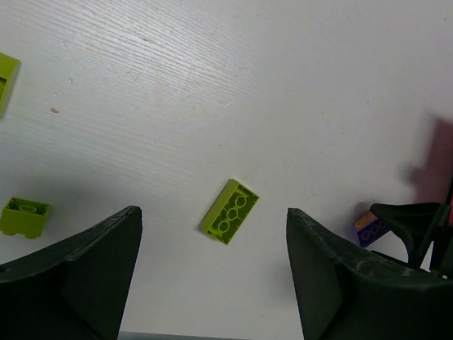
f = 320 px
1. If a grayscale depth render shows close things white and distant things black, which would be blacker, the square lime lego located at x=23, y=216 or the purple lego located at x=369, y=228? Return JSON.
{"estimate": "the purple lego"}
2. Should I tell a person facing the camera to turn to their left from the purple lego located at x=369, y=228 to find the square lime lego located at x=23, y=216? Return JSON.
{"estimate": "no"}
3. To fix the centring error on the purple lego located at x=369, y=228, should the camera be rotated left or right? Return JSON.
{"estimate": "right"}
